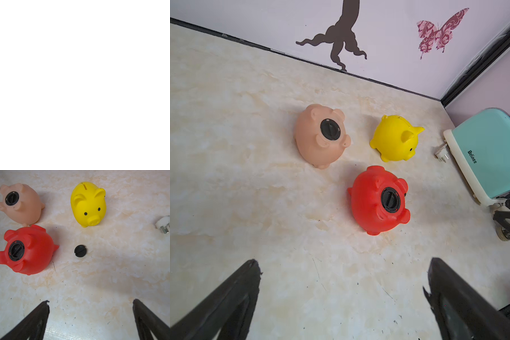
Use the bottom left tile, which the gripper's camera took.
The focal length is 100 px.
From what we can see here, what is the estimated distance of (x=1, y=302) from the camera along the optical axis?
11.51 inches

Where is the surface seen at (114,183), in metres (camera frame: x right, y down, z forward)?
(0.119, -0.268, 0.368)

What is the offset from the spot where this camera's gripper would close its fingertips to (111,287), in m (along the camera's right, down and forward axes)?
(0.065, 0.032, 0.154)

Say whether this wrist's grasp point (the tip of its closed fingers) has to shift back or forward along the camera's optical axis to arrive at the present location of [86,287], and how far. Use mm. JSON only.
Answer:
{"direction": "forward", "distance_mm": 166}

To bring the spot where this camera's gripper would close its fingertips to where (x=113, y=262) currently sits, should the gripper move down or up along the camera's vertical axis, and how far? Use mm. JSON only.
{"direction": "up", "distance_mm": 27}

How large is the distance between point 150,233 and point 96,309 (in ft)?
0.84

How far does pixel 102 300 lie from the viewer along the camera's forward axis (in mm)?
246

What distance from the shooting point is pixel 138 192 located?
0.33 m

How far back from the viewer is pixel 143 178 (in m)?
0.35

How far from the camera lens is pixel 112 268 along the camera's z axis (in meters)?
0.27

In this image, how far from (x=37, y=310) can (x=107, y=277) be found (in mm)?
204

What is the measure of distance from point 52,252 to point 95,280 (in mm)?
138

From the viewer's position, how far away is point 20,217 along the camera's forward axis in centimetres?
29.5

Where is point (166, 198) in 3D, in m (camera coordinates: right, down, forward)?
(0.280, -0.182, 0.305)

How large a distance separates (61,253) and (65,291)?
109mm

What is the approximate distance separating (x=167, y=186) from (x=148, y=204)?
106 mm

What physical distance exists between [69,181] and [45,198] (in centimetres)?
13.2

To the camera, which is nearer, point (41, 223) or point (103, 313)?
point (103, 313)

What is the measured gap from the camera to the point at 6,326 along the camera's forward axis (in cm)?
26.8

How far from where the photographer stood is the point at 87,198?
0.747ft

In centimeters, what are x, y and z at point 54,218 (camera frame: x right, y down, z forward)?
(-11.4, -12.8, 35.9)

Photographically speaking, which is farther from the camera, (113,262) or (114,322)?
(113,262)

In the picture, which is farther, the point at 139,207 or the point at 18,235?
the point at 139,207

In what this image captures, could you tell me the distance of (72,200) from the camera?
0.832ft

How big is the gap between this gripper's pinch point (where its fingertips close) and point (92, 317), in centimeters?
17.0

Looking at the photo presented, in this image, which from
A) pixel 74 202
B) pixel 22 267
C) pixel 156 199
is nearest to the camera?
pixel 22 267

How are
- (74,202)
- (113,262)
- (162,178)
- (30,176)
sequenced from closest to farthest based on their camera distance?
(74,202) → (113,262) → (162,178) → (30,176)
